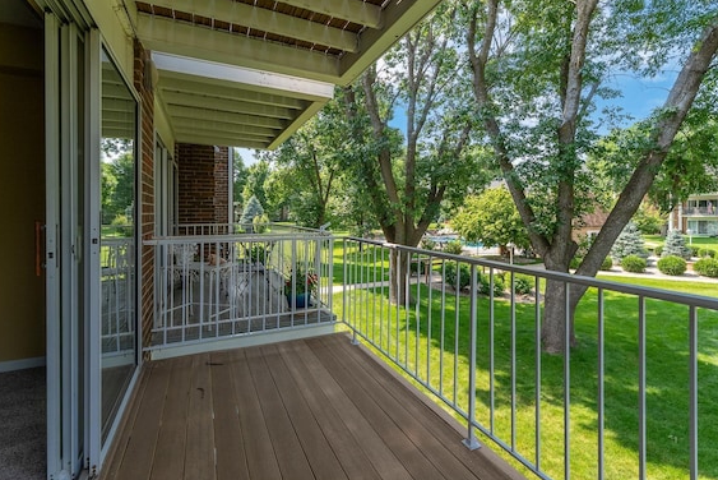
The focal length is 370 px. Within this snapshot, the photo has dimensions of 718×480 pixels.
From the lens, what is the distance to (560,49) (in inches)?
241

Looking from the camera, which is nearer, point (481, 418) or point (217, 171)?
point (481, 418)

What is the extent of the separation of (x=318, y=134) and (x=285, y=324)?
6.42 m

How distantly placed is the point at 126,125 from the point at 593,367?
7.56 meters

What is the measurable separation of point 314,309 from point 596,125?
5.47 m

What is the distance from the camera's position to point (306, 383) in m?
2.63

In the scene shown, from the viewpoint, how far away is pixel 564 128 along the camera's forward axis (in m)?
5.92

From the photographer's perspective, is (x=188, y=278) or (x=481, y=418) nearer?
(x=188, y=278)

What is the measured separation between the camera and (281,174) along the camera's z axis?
1382 cm

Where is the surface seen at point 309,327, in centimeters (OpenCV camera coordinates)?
(-49, 86, 369)

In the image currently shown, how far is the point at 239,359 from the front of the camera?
308 centimetres

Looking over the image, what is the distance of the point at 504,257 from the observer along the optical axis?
55.6 feet

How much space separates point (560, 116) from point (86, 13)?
6747 mm

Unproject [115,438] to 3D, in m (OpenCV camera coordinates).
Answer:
(-1.26, 1.03, 1.96)

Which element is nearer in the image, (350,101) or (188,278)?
(188,278)

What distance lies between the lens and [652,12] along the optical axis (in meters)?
5.33

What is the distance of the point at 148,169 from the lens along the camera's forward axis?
294 centimetres

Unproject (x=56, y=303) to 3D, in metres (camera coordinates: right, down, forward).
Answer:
(-1.24, 0.26, 1.54)

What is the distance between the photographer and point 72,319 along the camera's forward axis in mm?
1586

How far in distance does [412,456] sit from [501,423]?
10.6 feet

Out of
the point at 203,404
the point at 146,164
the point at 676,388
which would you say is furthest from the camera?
the point at 676,388

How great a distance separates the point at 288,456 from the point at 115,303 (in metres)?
1.27

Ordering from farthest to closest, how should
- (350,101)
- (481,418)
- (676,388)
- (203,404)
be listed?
(350,101), (676,388), (481,418), (203,404)
